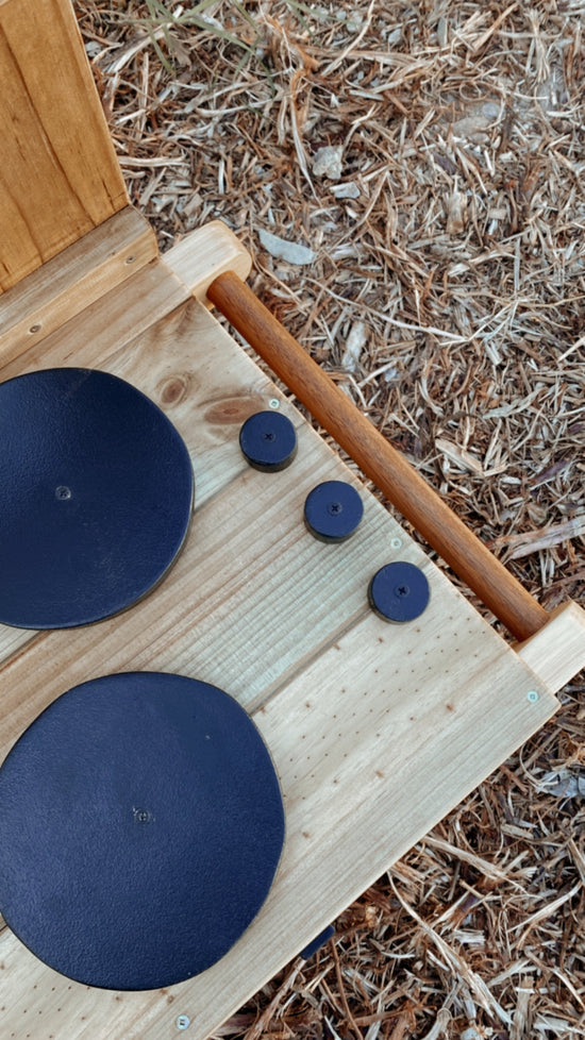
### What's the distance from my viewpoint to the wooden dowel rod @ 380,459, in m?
0.873 m.

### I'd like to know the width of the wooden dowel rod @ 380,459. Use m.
0.024 m.

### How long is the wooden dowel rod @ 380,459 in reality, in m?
0.310 m.

